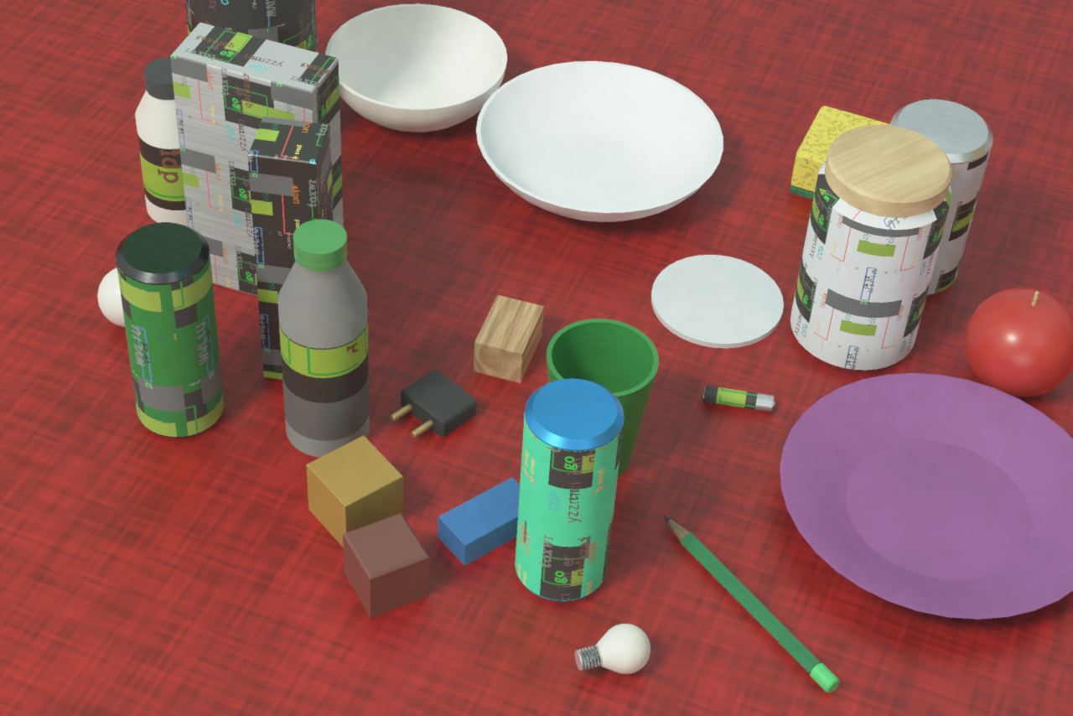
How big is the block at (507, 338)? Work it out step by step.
Physical span ≈ 5.2 cm
Endpoints: (498, 376), (517, 300)
Apparent span = √((517 − 498)² + (376 − 300)²) = 78 px
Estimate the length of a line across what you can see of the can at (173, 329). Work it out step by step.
Physical span ≈ 5.2 cm
Endpoints: (127, 336), (216, 323)
Apparent span = √((216 − 127)² + (336 − 323)²) = 90 px
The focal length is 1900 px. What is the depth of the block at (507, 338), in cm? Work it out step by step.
Depth = focal length × physical span ÷ apparent span = 1900 × 5.2 ÷ 78 = 126.7 cm
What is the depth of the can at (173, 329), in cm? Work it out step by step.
Depth = focal length × physical span ÷ apparent span = 1900 × 5.2 ÷ 90 = 109.8 cm
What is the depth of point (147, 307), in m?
1.08
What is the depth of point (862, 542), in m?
1.12
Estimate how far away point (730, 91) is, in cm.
144.7
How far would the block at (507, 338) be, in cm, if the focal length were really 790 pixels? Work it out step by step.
Depth = focal length × physical span ÷ apparent span = 790 × 5.2 ÷ 78 = 52.7 cm
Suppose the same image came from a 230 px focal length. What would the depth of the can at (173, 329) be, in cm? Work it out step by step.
Depth = focal length × physical span ÷ apparent span = 230 × 5.2 ÷ 90 = 13.3 cm
